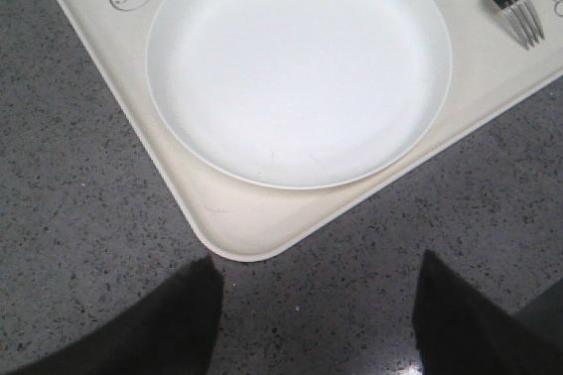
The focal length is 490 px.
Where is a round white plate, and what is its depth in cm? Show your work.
Position in the image: (299, 78)
Edge pixels: (148, 78), (449, 78)
Apparent size = 449 - 148 = 301 px
Actual size ~ 18.1 cm
Depth = focal length * actual size / apparent size = 490 * 18.1 / 301 = 29.5 cm
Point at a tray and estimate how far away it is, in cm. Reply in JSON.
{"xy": [243, 221], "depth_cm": 27.5}
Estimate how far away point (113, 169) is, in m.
0.288
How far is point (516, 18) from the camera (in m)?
0.322
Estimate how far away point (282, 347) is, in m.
0.251
